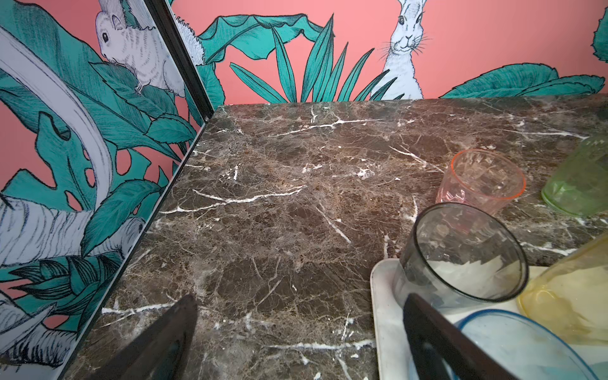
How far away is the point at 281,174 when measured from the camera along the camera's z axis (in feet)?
1.46

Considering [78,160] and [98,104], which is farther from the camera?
[98,104]

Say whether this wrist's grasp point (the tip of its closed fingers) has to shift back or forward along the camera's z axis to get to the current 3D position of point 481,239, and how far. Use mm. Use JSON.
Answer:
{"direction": "forward", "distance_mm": 109}

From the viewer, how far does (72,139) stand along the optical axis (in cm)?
32.8

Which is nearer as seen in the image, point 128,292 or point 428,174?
point 128,292

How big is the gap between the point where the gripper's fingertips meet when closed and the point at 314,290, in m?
0.23

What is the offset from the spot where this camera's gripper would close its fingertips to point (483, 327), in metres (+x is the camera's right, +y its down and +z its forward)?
(0.137, 0.047, 0.062)

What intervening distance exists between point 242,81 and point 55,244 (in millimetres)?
484

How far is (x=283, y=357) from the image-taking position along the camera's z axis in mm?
265

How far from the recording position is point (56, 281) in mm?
315

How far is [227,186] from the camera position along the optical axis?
17.46 inches

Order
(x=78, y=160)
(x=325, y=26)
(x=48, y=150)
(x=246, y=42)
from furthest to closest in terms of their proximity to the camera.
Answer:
(x=246, y=42), (x=325, y=26), (x=78, y=160), (x=48, y=150)

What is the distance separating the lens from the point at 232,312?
30.1 centimetres

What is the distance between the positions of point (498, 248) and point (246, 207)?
0.35 metres

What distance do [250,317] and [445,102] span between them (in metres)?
0.61

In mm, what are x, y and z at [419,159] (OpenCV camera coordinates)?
(245, -45, 430)

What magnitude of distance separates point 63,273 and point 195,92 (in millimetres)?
466

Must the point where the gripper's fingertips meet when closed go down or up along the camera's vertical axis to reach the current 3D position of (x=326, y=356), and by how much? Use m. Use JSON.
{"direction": "down", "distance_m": 0.146}

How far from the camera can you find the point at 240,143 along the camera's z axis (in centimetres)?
51.9

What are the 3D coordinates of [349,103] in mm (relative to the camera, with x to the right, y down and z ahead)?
(137, -200, 569)

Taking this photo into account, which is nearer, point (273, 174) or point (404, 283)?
point (404, 283)

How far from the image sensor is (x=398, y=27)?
0.46 m

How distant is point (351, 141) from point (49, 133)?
1.662 ft

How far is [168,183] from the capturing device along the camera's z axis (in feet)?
1.74

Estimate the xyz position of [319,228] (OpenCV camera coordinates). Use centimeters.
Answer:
(3.7, 7.1, 36.4)

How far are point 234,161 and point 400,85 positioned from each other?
1.485ft

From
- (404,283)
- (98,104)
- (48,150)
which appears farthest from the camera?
(98,104)
